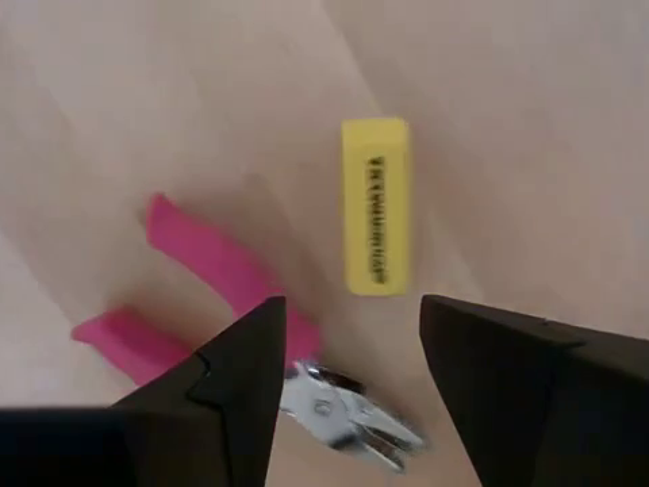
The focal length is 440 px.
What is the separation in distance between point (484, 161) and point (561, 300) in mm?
60

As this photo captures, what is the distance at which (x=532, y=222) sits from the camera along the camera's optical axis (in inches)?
6.15

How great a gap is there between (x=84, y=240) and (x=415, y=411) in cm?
14.2

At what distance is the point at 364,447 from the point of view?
0.16m

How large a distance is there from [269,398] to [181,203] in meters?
0.09

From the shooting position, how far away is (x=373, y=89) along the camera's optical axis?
5.74 inches

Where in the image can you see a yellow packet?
(375, 204)

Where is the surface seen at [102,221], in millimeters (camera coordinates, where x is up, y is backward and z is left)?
(8, -157, 80)

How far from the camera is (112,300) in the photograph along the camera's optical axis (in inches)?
6.47

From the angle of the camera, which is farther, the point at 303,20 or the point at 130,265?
the point at 130,265

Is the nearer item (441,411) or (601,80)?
(601,80)

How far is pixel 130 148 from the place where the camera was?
0.494 ft

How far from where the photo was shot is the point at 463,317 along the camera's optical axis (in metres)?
0.09

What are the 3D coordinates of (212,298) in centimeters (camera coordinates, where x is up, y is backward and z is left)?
(-2.0, -16.3, 4.2)

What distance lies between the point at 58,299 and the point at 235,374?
0.13 m

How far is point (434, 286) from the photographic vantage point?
162mm

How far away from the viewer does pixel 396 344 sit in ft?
0.55
